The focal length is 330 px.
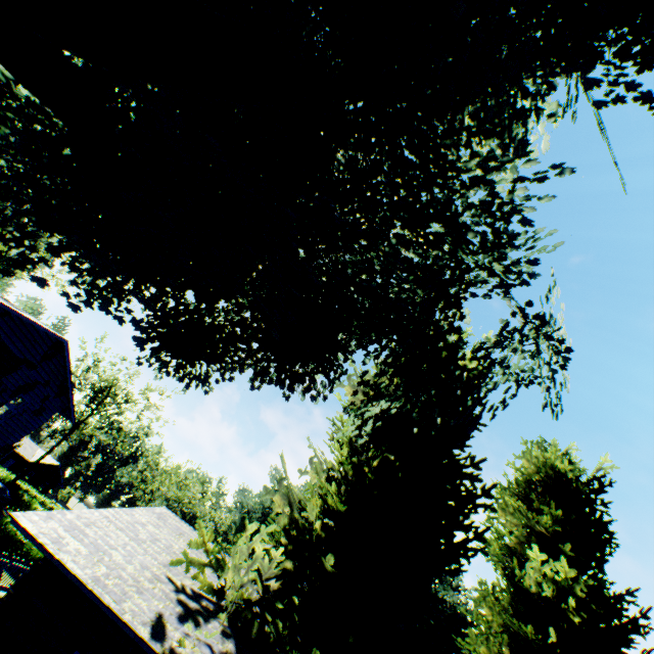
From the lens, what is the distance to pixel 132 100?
14.7m

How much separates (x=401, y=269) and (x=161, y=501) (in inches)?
3347

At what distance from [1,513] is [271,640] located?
4585 cm

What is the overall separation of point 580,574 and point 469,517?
11.4 meters

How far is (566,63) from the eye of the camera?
5.67 metres

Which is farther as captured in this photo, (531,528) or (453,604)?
(453,604)

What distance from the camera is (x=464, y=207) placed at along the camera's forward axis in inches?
429

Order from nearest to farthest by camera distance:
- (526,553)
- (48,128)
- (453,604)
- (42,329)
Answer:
1. (48,128)
2. (42,329)
3. (526,553)
4. (453,604)

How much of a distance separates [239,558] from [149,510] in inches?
216

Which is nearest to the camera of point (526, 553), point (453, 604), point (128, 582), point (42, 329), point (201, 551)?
point (128, 582)

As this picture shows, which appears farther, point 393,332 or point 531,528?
point 531,528

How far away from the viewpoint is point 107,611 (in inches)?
245

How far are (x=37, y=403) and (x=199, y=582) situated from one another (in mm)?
17858

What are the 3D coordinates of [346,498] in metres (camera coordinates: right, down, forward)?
(0.62, 5.30, 10.12)

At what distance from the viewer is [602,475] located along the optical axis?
2231 cm

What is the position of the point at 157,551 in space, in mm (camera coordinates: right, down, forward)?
(-4816, 6388, 9312)

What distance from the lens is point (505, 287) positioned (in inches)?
388

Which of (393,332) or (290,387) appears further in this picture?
(393,332)

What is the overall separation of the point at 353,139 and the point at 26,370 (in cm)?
2115

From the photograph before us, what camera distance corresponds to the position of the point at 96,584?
6.55m

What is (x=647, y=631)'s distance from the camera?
16.5 meters

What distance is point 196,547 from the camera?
907 cm

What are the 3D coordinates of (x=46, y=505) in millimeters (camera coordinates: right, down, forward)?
(-45089, 28663, 52562)
